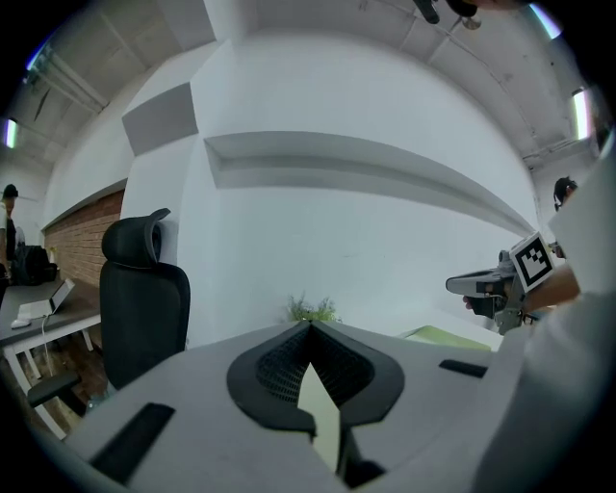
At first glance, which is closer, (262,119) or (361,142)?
(262,119)

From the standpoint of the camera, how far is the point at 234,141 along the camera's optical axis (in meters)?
0.46

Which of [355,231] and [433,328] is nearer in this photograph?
[433,328]

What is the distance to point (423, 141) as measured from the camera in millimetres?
489

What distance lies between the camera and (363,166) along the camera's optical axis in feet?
2.06

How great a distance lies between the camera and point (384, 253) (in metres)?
0.62

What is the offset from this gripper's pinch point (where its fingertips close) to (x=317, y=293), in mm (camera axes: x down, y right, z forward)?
(138, 24, 469)

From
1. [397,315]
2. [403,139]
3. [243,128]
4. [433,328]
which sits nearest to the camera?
[433,328]

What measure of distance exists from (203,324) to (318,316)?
0.44 m

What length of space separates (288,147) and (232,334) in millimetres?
826

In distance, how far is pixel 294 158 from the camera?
596 mm

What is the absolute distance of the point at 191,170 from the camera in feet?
1.26

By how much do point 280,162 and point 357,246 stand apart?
0.51 metres

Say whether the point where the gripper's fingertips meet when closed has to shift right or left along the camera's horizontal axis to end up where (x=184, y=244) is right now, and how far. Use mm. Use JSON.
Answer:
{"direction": "left", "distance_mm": 411}

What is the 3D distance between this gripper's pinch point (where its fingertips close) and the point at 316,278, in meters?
0.48

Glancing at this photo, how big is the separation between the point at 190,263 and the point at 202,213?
0.638 ft

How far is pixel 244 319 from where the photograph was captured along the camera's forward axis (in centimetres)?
54.1

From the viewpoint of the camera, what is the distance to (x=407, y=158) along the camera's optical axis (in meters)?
0.53

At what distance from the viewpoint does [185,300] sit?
0.25 m

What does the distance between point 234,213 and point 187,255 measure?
25.2 cm

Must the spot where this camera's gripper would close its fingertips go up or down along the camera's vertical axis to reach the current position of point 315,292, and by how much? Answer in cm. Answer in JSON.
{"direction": "down", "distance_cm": 13.3}

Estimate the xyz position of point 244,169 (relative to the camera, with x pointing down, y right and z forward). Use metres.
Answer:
(-0.343, -0.286, 0.573)

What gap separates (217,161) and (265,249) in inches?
17.90

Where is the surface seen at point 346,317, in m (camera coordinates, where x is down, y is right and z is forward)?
(0.309, 0.164, 0.587)

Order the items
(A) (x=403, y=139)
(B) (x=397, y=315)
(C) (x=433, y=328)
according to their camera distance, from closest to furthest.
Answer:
(C) (x=433, y=328) < (A) (x=403, y=139) < (B) (x=397, y=315)

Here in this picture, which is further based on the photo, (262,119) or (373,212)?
(373,212)

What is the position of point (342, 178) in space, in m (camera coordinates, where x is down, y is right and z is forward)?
(-0.310, 0.149, 0.615)
